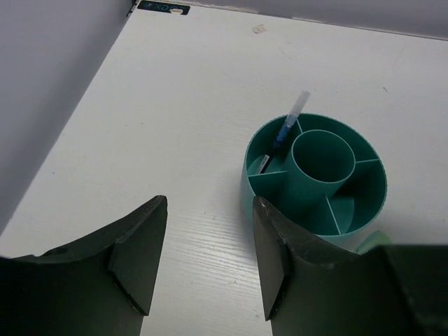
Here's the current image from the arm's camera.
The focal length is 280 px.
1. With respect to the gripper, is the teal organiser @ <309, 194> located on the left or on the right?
Should be right.
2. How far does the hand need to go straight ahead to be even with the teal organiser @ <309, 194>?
Roughly 7.5 cm ahead of the tips.
